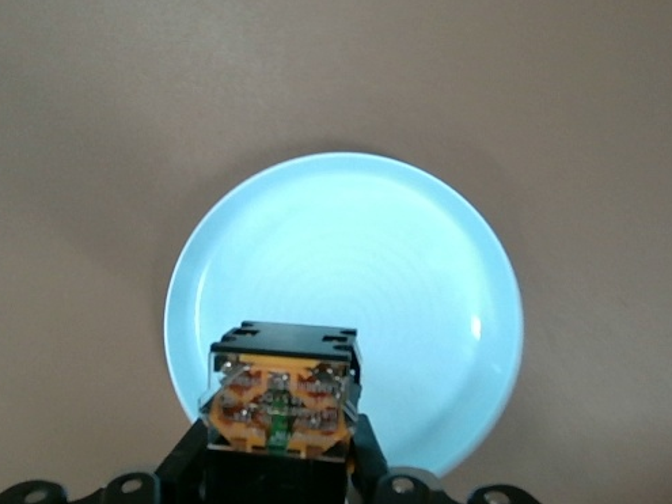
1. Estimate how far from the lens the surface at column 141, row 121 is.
275 mm.
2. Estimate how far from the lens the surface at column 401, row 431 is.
290 mm.
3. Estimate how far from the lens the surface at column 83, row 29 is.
268 mm.
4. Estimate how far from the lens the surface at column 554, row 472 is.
306 mm.
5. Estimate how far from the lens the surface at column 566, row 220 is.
289 mm.
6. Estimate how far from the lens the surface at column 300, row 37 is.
273 mm.
